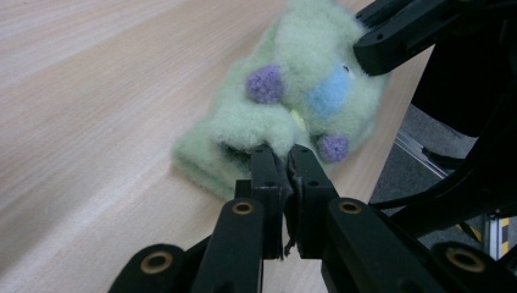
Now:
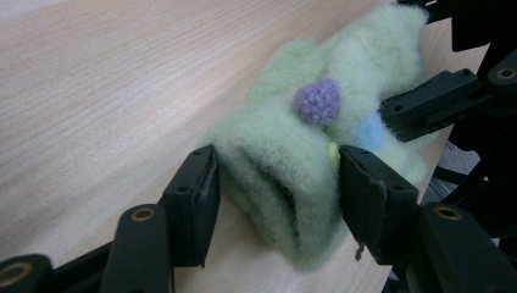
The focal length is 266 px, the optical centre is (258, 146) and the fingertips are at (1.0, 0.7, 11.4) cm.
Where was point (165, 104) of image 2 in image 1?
[142, 123]
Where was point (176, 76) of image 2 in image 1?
[151, 99]
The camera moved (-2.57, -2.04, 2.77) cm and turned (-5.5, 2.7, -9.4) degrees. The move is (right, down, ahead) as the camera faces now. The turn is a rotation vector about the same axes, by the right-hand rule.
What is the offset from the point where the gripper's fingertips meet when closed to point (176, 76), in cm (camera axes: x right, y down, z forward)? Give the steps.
In image 1: (151, 99)
Lens distortion: small
With the camera's turn undone = (151, 99) rotated by (5.5, -2.7, 9.4) degrees = (145, 52)
Parallax in x = 145 - 176 = -31 px
Pixels from centre = 145 - 258 = -113 px
Depth = (focal length · move right - pixels from centre · move ahead) / parallax = (266 · (-2.57) - (-113) · 2.77) / (-31) = (-683.62 - (-313.01)) / (-31) = -370.61 / (-31) = 12.0 cm
Right of the camera = (x - centre x) · depth / focal length = (176 - 258) · 12.0 / 266 = -3.7 cm
Down from the camera = (y - centre y) · depth / focal length = (76 - 146) · 12.0 / 266 = -3.2 cm
Offset = (right, down, depth) - fingertips = (-3.7, -3.2, 12.0) - (1.0, 0.7, 11.4) = (-4.7, -3.9, 0.6) cm
Would closing now pinch that exact spot? no
